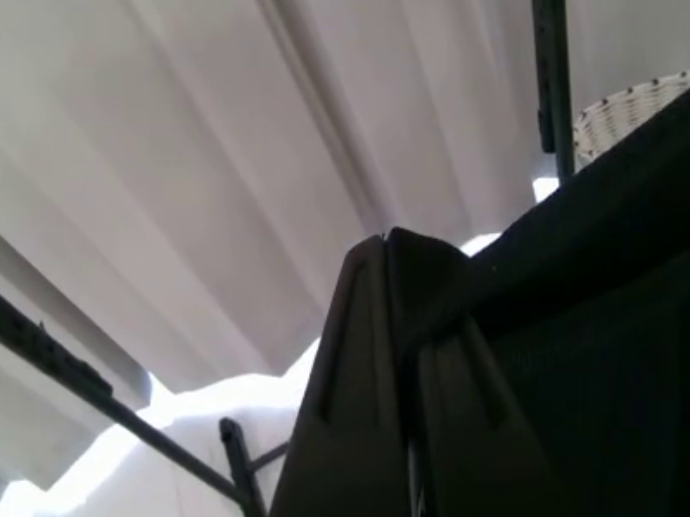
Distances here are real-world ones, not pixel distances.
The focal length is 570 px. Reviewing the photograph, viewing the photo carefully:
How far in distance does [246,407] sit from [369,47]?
0.769 metres

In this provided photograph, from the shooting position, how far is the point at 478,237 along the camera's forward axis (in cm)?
134.1

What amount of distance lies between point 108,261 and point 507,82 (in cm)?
86.5

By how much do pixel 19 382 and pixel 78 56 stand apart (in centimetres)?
69.6

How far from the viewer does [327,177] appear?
3.702 ft

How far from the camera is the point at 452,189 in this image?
4.155 ft

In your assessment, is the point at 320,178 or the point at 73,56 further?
the point at 320,178

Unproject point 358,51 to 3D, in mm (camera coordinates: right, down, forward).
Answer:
(24, -364, 994)

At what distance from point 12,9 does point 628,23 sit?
1123mm

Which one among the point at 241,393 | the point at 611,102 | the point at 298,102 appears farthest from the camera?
the point at 241,393

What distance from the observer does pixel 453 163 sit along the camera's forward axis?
1.221 m

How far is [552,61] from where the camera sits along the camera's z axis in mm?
690

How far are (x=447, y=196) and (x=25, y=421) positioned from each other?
41.19 inches

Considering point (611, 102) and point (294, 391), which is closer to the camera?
point (611, 102)

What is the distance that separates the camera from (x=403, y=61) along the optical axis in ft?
3.407

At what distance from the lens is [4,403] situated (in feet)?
3.774

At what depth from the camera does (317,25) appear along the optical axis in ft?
3.094

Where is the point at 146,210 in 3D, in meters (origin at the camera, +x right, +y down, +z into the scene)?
(-0.358, -0.086, 1.010)

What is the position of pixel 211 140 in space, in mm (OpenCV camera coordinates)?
(-233, -205, 985)

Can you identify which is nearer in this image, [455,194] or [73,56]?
[73,56]

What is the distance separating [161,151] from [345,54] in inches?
14.13

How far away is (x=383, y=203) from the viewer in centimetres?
123.1

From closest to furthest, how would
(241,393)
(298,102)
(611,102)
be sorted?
(611,102)
(298,102)
(241,393)
